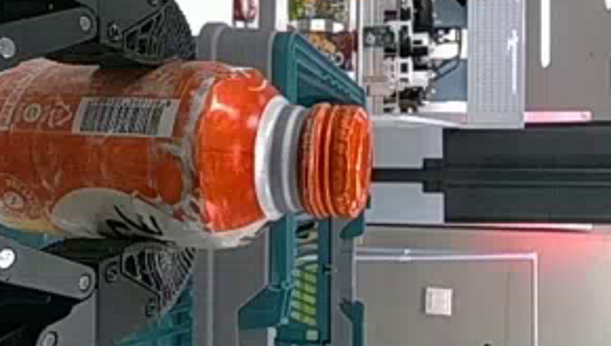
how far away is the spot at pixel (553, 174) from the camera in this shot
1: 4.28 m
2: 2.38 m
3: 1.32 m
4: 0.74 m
3
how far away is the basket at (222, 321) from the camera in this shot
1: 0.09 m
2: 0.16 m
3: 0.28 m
3
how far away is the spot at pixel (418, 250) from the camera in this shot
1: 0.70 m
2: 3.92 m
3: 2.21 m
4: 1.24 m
3
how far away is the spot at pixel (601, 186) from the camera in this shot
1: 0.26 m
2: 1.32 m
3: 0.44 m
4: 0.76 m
2
